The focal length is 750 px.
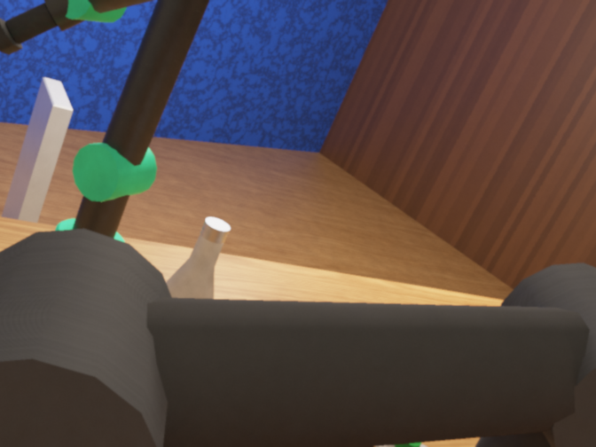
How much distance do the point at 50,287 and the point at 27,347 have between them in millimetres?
45

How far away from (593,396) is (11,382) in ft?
1.118

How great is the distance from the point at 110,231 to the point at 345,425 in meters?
0.799

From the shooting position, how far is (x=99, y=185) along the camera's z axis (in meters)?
1.058

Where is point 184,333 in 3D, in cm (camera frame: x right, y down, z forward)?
(-5.2, 5.1, 34.4)

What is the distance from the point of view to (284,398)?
35.7 centimetres

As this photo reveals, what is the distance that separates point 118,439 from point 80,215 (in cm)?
85.5

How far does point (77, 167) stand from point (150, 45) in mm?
208

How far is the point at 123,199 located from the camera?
1097 mm

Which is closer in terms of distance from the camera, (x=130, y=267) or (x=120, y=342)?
(x=120, y=342)

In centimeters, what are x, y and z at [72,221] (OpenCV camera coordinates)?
(-34.6, -0.3, 115.1)

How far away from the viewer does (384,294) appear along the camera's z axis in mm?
1479

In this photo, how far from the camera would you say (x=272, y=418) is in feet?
1.170

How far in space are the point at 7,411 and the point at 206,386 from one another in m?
0.088

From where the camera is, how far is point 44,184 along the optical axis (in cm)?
238.5

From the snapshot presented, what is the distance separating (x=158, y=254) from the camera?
124.7cm

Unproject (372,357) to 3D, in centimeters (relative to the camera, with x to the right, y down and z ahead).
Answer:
(3.8, 6.9, 38.4)

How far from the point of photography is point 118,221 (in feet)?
3.668

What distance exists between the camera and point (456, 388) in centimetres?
40.8
